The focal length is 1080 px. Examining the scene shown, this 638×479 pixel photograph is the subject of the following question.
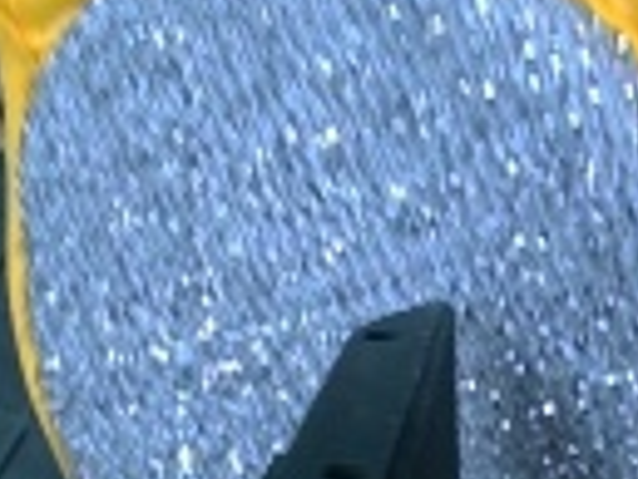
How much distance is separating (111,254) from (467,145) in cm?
5.3

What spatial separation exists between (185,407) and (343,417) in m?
0.057

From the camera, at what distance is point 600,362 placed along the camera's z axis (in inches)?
4.01

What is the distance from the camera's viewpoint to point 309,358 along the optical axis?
12.3 centimetres

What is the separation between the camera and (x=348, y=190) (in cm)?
12.8

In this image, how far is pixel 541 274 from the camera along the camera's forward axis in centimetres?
10.4

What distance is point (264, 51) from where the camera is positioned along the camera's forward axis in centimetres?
13.1

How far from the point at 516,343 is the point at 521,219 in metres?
0.013

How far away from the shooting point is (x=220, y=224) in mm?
138

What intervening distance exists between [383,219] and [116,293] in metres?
0.042

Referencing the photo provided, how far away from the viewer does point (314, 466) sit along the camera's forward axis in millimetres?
77

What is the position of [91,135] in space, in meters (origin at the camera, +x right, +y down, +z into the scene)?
(-0.027, -0.012, 0.146)

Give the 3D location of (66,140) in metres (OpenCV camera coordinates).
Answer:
(-0.031, -0.012, 0.149)

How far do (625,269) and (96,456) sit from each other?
0.078 metres

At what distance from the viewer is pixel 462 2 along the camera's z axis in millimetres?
117

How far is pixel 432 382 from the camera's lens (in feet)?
0.306

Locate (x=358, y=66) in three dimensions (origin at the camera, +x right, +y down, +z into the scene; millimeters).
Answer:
(5, -19, 125)

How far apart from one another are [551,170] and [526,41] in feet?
0.044
